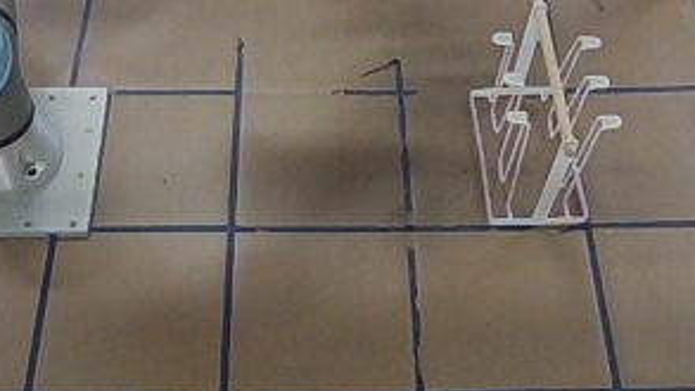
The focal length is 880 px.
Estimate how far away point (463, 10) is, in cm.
137.7
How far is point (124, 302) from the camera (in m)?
1.128
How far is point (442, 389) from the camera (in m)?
1.062
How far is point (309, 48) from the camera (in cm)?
134.3
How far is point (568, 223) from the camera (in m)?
1.177
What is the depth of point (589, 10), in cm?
137.4
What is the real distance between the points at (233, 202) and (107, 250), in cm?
18.0
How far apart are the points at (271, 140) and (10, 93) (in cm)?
36.1
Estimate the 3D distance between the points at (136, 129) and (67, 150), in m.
0.104
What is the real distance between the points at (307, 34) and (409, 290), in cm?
47.0
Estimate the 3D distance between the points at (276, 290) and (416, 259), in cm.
18.8
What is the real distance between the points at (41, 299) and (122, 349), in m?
0.133
